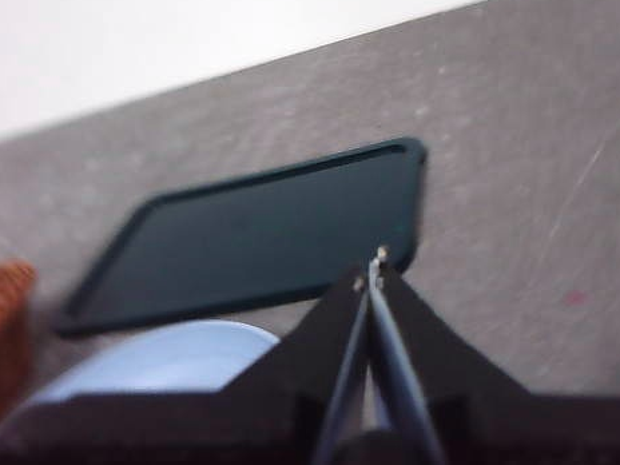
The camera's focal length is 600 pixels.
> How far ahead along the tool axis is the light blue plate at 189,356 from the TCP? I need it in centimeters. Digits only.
17.1
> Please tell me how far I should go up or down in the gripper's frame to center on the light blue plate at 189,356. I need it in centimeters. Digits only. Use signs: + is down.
15.2
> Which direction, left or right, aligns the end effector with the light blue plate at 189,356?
left
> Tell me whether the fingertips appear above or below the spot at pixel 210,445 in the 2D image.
above
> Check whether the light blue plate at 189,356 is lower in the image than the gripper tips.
yes
